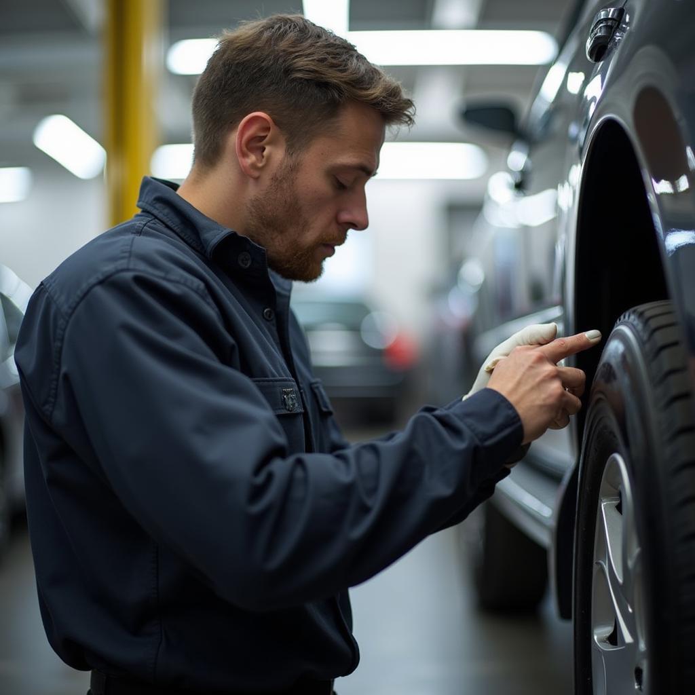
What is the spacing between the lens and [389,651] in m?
3.00

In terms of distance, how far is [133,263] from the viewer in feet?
3.79

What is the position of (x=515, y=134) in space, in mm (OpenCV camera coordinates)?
(536, -678, 2885)

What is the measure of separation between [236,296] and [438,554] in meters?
3.36

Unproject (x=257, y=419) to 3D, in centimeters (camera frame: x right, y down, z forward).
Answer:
(-11, 9, 108)

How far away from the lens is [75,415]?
116cm

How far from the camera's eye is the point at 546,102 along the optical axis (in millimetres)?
2318

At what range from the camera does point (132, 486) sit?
107 cm

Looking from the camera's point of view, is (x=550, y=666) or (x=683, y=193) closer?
(x=683, y=193)

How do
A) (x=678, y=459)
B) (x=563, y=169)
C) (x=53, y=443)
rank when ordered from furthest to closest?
(x=563, y=169), (x=53, y=443), (x=678, y=459)

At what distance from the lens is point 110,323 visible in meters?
1.09

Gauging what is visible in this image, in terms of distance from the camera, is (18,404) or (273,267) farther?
(18,404)

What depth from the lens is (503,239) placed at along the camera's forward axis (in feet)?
9.25

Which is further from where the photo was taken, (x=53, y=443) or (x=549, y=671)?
(x=549, y=671)

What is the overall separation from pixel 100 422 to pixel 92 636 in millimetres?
346

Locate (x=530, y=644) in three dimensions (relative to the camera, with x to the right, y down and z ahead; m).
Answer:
(0.61, 0.99, 3.02)

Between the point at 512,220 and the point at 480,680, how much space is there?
138 cm

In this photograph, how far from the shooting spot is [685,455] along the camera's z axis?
1.00m

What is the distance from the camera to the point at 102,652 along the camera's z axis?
1.23 metres

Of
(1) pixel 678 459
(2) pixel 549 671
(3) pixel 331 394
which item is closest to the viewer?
(1) pixel 678 459

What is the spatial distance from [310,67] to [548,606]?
8.75 ft

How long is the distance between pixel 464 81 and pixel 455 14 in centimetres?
281

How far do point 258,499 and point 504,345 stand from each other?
56 cm
